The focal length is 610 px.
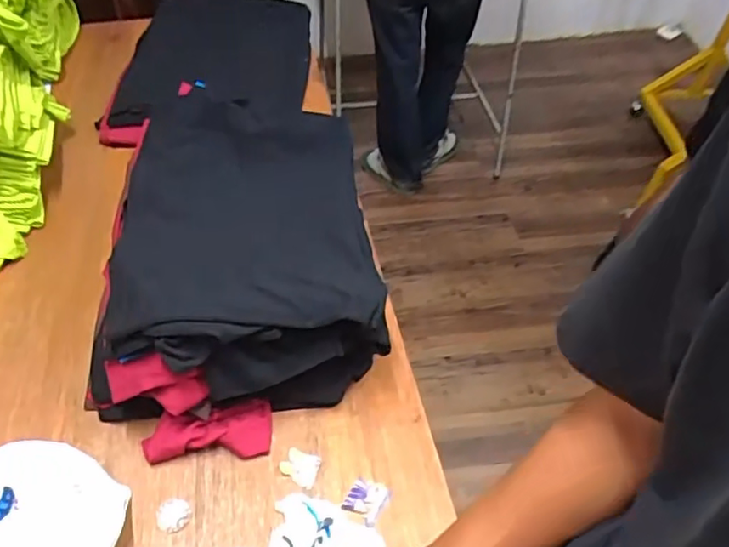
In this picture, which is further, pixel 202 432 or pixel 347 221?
pixel 347 221

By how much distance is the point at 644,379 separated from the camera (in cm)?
39.2

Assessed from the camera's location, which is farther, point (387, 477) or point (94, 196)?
point (94, 196)

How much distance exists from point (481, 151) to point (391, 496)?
202.2cm

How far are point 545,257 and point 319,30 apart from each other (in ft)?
4.100

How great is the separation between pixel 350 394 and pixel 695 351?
1.781 feet

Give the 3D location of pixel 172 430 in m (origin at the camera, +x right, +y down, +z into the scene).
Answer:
(-0.236, 0.194, 0.724)

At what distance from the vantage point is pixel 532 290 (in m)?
2.053

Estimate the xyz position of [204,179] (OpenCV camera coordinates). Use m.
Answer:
(-0.236, -0.138, 0.882)

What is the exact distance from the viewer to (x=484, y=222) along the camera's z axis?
2255 mm

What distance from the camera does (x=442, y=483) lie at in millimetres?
746

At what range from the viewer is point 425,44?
2.044 m

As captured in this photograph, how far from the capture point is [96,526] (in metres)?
0.646

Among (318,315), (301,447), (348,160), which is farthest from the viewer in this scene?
(348,160)

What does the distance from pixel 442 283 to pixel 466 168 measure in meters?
0.667

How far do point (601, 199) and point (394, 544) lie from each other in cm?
199.5

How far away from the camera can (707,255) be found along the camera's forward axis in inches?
12.06

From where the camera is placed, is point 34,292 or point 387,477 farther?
point 34,292

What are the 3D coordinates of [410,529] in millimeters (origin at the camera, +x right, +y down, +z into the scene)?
(51, 294, 705)

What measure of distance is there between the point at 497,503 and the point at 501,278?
5.312ft

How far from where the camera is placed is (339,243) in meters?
0.853

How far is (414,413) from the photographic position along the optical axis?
81.6cm

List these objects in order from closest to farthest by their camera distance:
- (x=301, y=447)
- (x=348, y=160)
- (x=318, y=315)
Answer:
(x=318, y=315) < (x=301, y=447) < (x=348, y=160)
